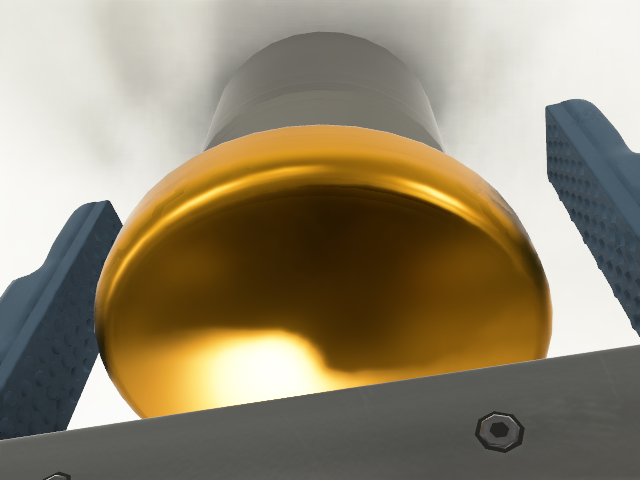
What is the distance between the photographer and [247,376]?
111mm

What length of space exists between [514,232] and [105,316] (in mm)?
69

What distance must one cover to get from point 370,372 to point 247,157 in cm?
4.7

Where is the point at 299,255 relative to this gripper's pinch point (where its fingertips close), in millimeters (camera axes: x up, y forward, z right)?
(-16, -59, -4)

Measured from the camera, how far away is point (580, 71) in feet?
0.547

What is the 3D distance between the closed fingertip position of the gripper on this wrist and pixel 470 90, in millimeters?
53

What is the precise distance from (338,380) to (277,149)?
0.154 feet

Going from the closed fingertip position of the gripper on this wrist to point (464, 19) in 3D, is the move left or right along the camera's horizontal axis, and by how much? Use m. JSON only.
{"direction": "right", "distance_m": 0.037}

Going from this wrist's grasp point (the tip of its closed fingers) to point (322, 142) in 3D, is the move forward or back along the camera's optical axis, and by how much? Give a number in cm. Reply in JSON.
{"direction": "back", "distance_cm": 6.5}

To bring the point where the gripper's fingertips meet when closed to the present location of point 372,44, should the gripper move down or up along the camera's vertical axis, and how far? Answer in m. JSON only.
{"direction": "up", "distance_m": 0.039}

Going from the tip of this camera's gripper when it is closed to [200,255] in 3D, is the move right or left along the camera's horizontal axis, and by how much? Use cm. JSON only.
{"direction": "left", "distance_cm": 2.0}

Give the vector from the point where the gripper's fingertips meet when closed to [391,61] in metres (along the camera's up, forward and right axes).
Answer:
(0.033, 0.003, 0.018)

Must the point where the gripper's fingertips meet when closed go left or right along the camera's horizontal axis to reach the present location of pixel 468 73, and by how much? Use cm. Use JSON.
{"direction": "right", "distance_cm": 4.1}

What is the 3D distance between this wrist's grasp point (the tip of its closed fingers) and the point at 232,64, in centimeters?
4.5

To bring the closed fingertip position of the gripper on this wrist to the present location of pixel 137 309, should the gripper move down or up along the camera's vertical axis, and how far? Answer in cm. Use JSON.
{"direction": "down", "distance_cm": 2.5}

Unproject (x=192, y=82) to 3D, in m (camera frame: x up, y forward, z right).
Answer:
(0.045, 0.169, -0.036)

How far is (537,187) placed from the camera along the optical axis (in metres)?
0.189

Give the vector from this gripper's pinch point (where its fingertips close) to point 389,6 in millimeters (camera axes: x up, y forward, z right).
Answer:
(48, 3, 17)

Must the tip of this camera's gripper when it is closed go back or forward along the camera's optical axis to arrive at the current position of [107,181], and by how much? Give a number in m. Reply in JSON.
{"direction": "forward", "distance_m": 0.035}

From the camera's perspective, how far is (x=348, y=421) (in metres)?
0.066
